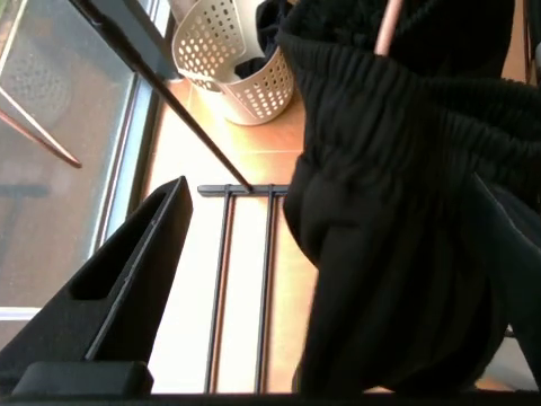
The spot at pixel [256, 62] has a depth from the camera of 150 cm.
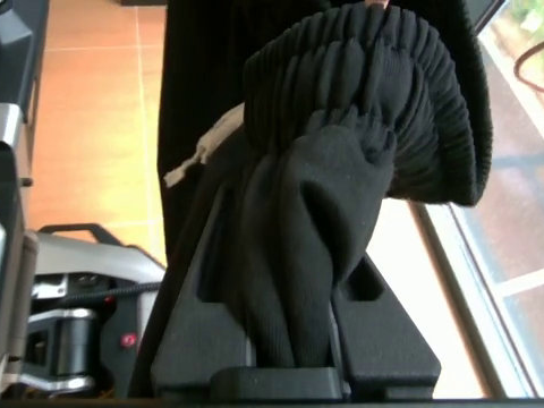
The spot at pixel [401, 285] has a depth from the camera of 118 cm.
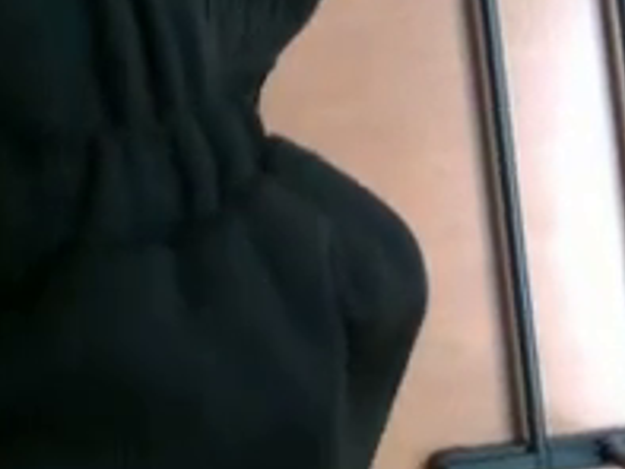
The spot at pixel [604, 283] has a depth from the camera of 112 cm.
